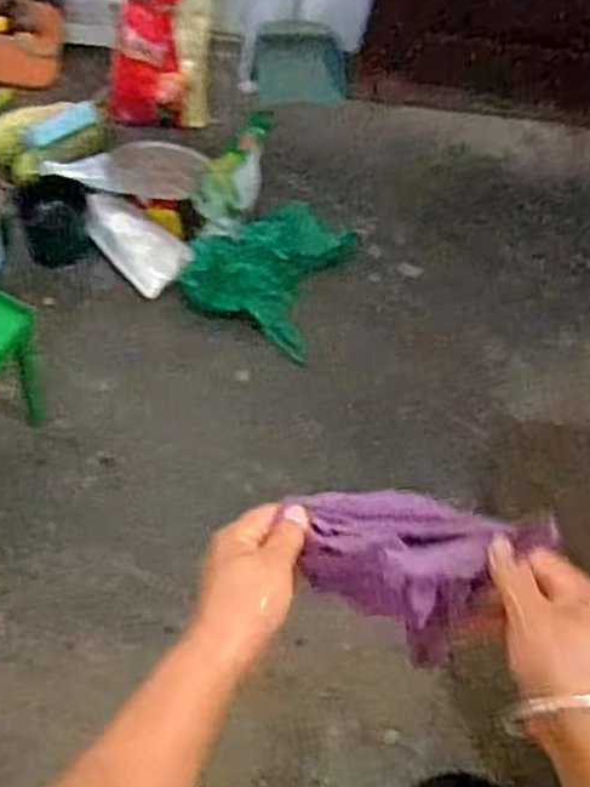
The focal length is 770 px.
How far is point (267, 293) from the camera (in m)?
1.758
